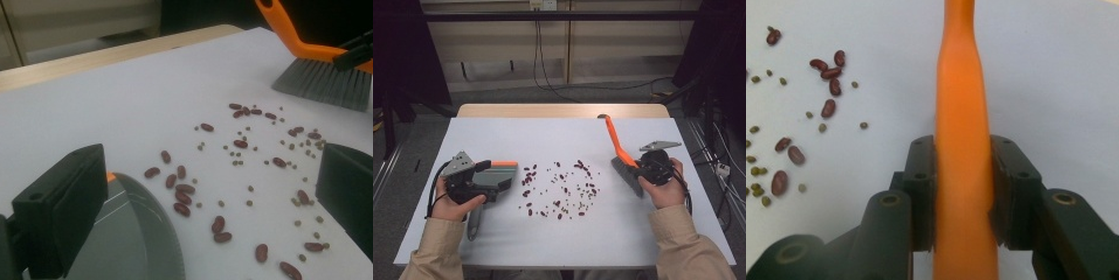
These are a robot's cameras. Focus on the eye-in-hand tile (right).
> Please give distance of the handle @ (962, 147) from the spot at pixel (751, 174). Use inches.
Best guess: 6.0 in.
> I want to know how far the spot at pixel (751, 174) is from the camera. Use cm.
17.1 cm from the camera.
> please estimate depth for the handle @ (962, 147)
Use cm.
I'd say 8.7 cm.
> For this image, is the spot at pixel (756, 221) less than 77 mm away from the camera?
No.
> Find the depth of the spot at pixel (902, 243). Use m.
The camera is 0.054 m from the spot at pixel (902, 243).
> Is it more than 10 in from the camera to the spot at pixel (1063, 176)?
No.
